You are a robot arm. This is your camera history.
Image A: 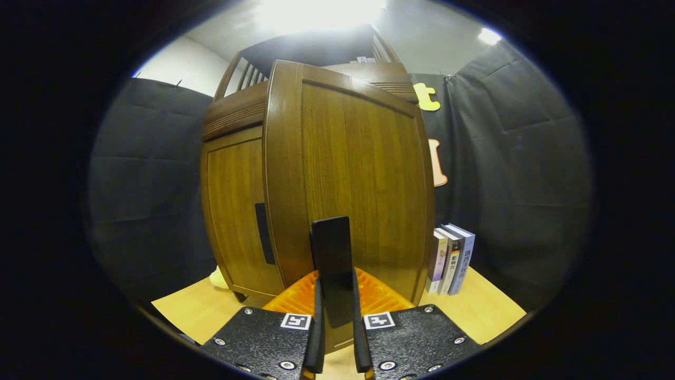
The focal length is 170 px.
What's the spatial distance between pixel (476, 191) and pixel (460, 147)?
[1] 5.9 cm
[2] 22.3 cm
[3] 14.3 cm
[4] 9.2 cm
2
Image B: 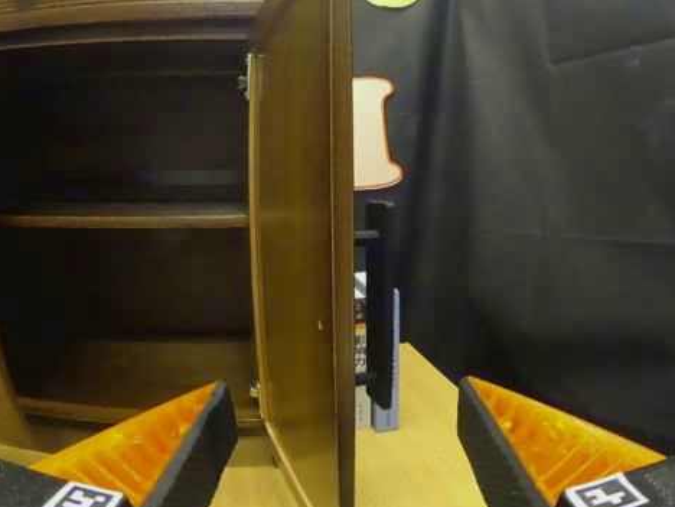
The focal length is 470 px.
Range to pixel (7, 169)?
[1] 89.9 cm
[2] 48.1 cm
2
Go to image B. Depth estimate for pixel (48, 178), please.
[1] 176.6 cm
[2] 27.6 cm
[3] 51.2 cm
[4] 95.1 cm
3
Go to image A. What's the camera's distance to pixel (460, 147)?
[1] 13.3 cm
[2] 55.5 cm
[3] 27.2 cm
2
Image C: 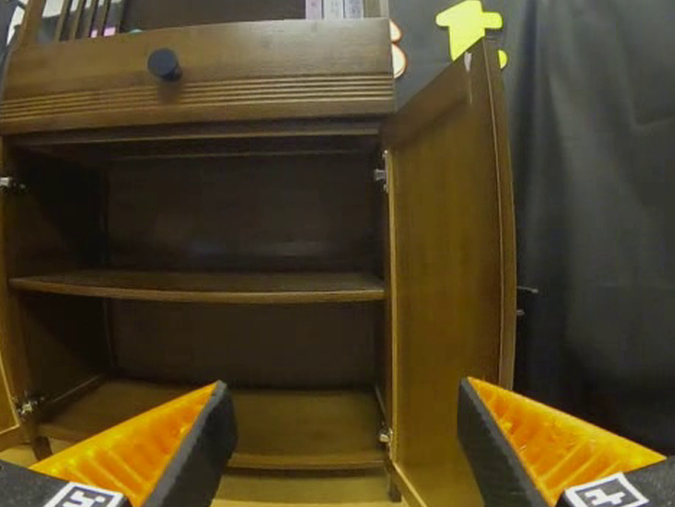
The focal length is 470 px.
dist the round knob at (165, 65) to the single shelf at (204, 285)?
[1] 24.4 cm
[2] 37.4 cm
1
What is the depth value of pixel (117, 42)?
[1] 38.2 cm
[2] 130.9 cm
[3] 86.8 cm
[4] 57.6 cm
1
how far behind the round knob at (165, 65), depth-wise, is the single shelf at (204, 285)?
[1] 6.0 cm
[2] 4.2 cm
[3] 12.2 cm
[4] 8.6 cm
4
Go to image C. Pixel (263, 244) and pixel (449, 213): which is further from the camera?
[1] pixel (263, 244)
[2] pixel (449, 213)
1
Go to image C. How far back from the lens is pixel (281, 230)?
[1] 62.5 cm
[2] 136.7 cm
1
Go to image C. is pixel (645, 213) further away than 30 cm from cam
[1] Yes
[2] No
1
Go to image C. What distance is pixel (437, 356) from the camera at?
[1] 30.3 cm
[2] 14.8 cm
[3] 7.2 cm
1
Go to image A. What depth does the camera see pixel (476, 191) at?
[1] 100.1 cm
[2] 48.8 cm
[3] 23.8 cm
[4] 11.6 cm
2
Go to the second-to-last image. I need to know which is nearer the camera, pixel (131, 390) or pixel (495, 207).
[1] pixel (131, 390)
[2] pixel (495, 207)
1
